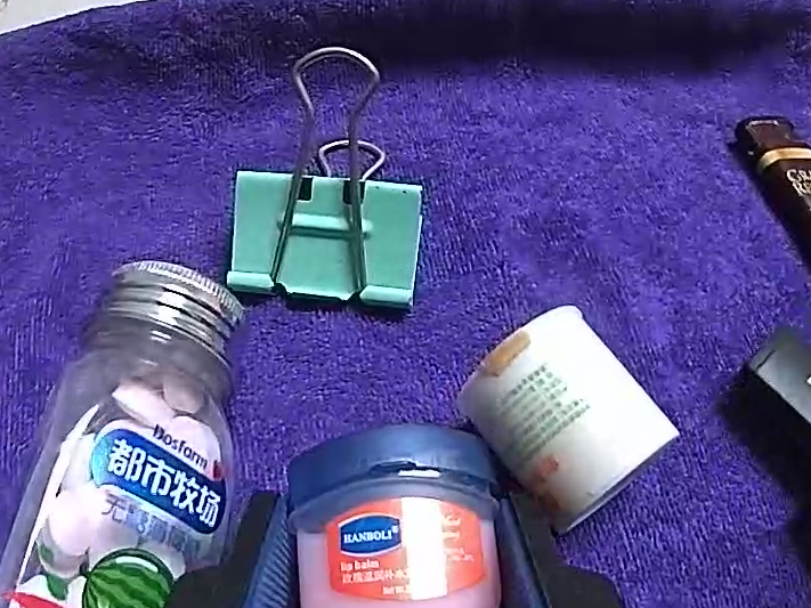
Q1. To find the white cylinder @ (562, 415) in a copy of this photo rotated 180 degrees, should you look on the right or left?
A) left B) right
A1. A)

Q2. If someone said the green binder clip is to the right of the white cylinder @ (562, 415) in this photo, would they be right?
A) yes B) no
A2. B)

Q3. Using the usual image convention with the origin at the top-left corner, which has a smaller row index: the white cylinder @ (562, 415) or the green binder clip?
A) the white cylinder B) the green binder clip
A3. B)

